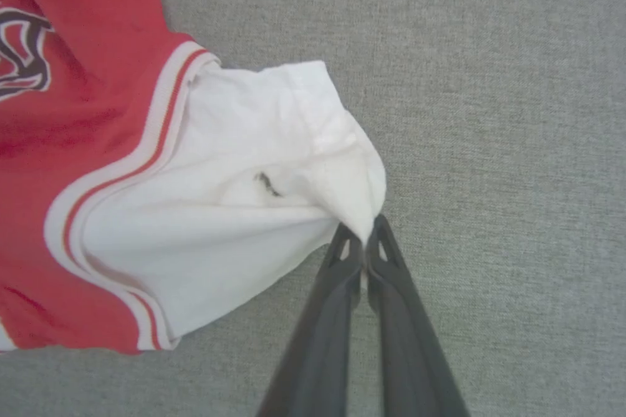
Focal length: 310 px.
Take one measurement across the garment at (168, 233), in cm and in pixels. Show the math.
Actual size ≈ 14.4 cm
Edges: (168, 30), (168, 348)
Size in the image = 348 − 30 = 318 px
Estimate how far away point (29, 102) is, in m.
0.130
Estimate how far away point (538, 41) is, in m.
0.140
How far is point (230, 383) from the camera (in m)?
0.129
